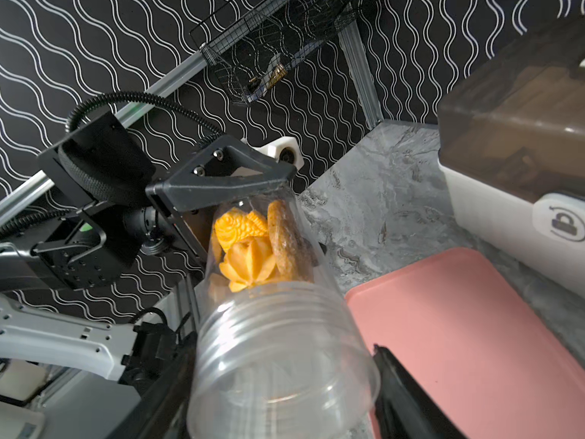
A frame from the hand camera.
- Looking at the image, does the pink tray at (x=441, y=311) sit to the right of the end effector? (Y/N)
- Y
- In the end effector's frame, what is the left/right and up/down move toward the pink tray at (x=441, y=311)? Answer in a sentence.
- To line the gripper up with the pink tray at (x=441, y=311) in its own frame, it should move 8.4 in right and 7.1 in down.
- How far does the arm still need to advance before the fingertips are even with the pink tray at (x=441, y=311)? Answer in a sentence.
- The along-axis distance from the fingertips to the pink tray at (x=441, y=311) works out to 8.1 in.
